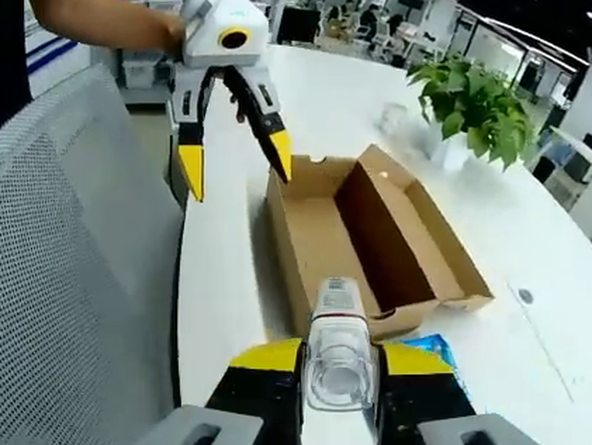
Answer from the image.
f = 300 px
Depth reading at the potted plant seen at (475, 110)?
58.1 cm.

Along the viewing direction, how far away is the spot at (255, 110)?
26.3 cm.

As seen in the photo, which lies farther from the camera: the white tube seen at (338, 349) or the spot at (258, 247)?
The spot at (258, 247).

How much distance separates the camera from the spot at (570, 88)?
318.6 cm.

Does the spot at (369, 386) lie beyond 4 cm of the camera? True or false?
True.

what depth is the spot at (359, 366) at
9.7 cm.

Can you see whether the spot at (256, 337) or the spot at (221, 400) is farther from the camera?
The spot at (256, 337).

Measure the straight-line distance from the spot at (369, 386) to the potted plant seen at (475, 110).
71.1 cm.

